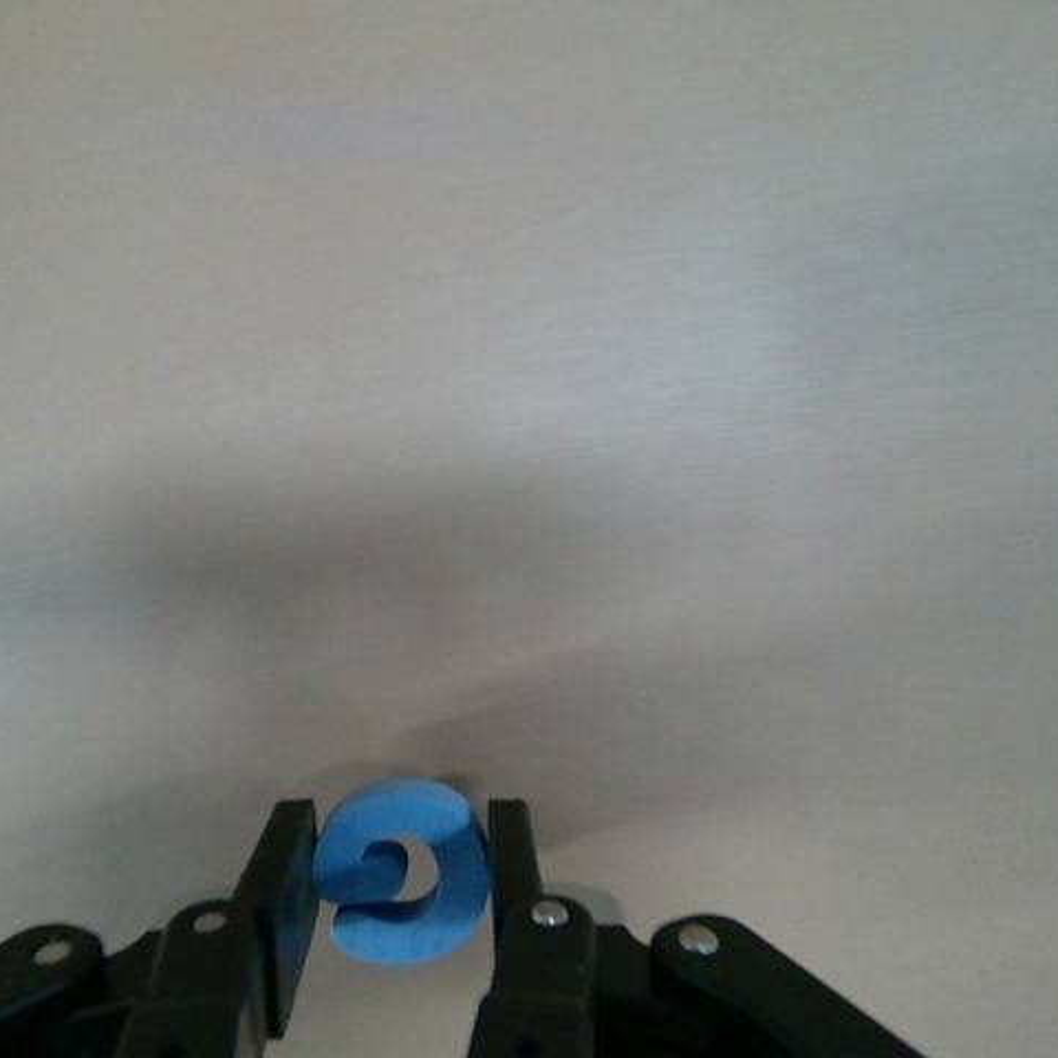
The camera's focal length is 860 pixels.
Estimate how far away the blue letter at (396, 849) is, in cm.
14.9
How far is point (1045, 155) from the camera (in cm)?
17.0
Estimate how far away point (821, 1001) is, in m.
0.10
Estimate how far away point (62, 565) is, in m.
0.18
